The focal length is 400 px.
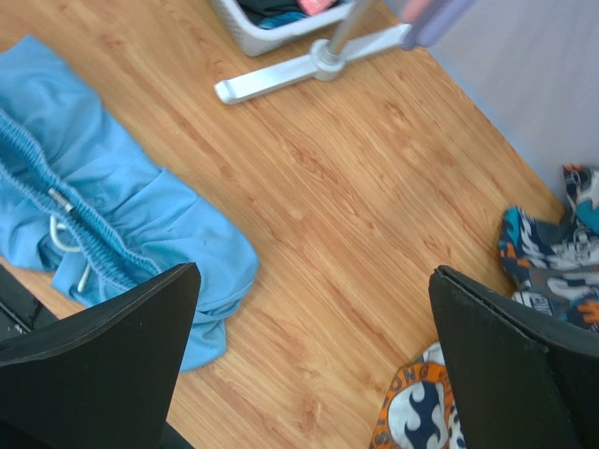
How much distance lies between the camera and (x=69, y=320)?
0.306 feet

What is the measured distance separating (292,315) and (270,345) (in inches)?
1.87

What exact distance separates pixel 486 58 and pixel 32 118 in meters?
0.667

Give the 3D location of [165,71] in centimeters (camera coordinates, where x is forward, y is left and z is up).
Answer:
(55.6, 18.3, 21.1)

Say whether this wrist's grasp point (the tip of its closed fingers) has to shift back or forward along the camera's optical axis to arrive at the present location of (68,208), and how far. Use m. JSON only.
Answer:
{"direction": "forward", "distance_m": 0.286}

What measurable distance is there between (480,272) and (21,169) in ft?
2.133

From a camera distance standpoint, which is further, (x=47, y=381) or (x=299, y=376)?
(x=299, y=376)

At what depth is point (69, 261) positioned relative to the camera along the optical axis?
1.449 feet

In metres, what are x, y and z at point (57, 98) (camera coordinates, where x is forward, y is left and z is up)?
(0.464, 0.276, 0.144)

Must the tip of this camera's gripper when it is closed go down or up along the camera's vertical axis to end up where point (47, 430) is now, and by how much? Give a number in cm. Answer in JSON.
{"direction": "down", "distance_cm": 1.9}

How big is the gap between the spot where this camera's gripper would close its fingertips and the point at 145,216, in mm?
380

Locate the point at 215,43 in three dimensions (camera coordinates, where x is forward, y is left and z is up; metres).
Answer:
(0.590, 0.122, 0.265)

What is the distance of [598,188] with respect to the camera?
638 millimetres

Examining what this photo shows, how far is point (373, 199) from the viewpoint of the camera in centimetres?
61.3

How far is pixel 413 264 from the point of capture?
0.610 meters

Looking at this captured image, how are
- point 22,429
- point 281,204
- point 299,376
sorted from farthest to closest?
point 281,204, point 299,376, point 22,429

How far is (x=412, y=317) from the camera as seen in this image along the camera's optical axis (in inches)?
23.19

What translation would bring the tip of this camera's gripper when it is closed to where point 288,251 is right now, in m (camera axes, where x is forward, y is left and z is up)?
(0.404, 0.019, -0.021)

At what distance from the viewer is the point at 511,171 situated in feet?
2.358

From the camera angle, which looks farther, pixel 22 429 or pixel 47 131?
pixel 47 131

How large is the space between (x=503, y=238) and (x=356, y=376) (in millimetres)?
332

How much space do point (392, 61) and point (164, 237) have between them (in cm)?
48.6

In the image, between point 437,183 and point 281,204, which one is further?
point 437,183

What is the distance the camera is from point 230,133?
22.27 inches

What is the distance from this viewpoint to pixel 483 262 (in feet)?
2.139

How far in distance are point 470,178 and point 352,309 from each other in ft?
1.057

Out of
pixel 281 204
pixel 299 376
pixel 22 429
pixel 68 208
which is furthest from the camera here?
pixel 281 204
